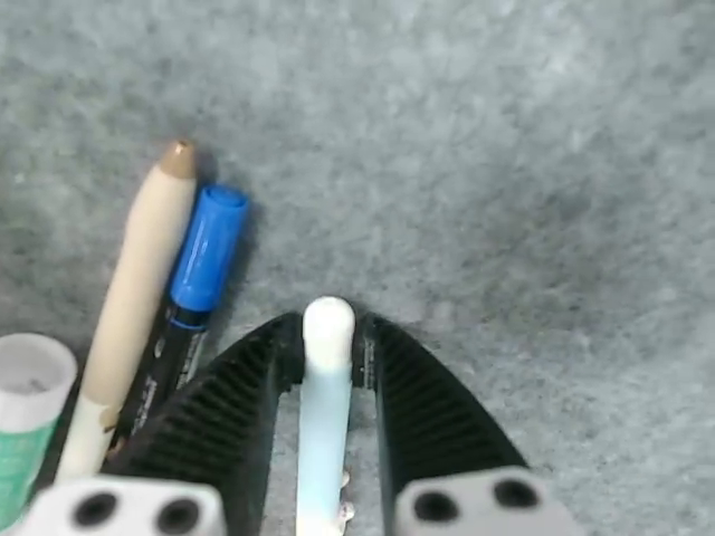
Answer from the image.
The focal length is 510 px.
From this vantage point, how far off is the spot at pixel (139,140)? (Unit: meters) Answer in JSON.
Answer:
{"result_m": 0.092}
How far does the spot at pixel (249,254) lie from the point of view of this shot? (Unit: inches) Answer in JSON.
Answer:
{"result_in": 4.1}
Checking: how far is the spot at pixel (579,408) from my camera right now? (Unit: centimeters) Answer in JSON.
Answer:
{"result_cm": 11.9}
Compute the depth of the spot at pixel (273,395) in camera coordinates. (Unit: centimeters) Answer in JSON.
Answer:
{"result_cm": 10.0}
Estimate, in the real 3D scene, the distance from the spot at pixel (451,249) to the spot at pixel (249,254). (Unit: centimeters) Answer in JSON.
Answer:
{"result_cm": 4.1}
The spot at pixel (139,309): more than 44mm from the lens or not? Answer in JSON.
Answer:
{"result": true}
